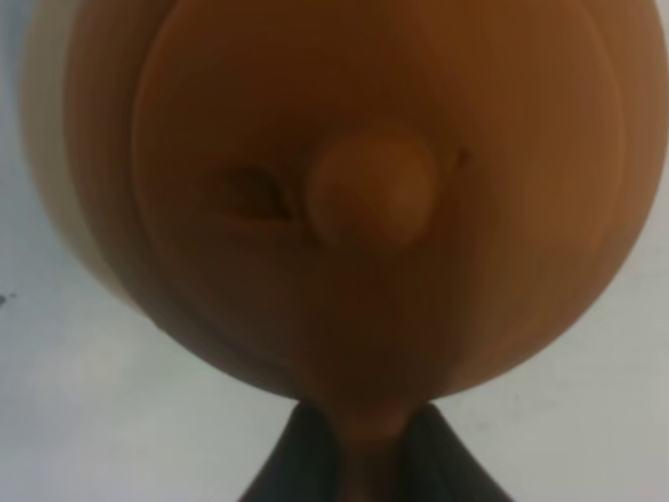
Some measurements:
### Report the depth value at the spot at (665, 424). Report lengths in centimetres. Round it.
21

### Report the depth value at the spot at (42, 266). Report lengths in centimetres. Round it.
20

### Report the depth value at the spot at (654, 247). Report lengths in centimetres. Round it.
20

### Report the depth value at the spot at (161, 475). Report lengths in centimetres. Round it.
22

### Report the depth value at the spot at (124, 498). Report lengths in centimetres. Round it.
22

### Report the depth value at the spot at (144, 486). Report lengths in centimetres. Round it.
22

